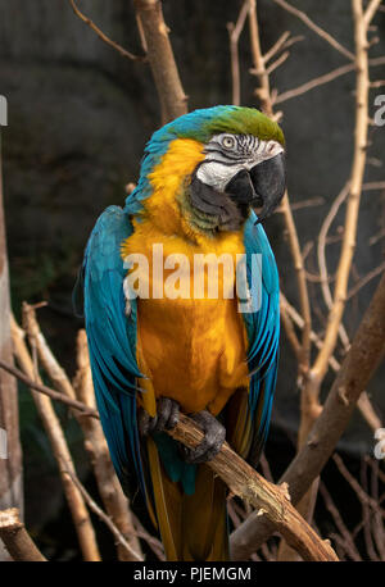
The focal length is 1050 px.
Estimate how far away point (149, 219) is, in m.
0.94
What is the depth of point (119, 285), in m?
0.94
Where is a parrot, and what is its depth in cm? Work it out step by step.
Location: (189, 328)
Endpoints: (170, 559), (204, 109)
Apparent span = √((204 - 170)² + (559 - 109)²) = 451 px
Actual span ≈ 41.0 cm
Depth = focal length × actual span / apparent span = 1050 × 41.0 / 451 = 95.5 cm
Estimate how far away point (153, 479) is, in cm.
103.9
